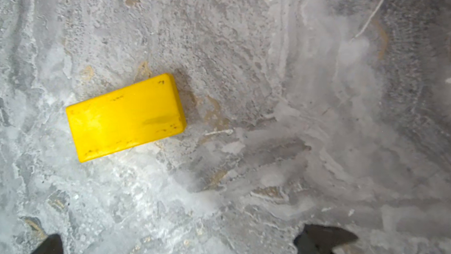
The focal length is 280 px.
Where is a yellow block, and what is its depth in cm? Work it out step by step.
Position in the image: (132, 116)
Edges: (71, 133), (179, 101)
Apparent size = √((179 − 71)² + (133 − 101)²) = 113 px
True size ≈ 6.1 cm
Distance from the camera = focal length × true size ÷ apparent size = 280 × 6.1 ÷ 113 = 15.1 cm
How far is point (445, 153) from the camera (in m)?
0.14
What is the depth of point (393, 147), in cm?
14.2
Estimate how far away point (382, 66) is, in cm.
14.1
